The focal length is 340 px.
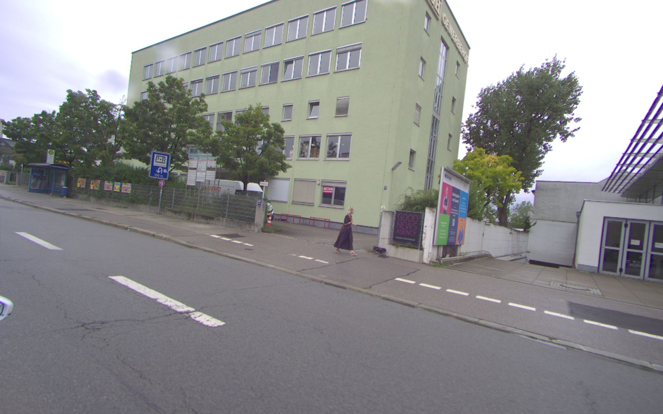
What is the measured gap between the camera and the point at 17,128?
34.8m

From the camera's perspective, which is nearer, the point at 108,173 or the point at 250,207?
the point at 250,207

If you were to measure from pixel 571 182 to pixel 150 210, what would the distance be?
43.3m

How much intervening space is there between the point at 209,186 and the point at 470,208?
49.0ft

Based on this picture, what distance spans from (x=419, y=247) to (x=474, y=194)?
5766 mm

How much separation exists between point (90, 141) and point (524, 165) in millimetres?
37858

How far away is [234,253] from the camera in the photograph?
11152mm

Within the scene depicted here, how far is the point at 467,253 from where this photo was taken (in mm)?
15157

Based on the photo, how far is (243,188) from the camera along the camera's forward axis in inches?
851

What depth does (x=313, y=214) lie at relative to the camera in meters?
26.5

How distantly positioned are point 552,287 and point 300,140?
21.6 metres

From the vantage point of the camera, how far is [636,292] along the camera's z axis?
1101cm

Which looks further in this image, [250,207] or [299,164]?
[299,164]

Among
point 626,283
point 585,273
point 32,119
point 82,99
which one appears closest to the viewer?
point 626,283

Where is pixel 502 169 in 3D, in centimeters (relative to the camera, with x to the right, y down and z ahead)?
(887, -234, 1782)

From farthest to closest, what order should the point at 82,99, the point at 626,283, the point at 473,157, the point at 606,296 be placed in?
the point at 82,99, the point at 473,157, the point at 626,283, the point at 606,296

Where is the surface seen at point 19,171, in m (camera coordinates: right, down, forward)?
(-42.77, -5.89, 46.41)

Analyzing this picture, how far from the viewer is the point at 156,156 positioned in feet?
68.6

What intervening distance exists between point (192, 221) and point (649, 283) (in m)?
21.9

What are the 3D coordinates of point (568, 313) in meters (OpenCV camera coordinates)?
(5.20, 2.06, 7.53)

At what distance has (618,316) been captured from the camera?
7492 millimetres

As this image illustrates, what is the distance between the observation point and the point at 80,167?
1080 inches
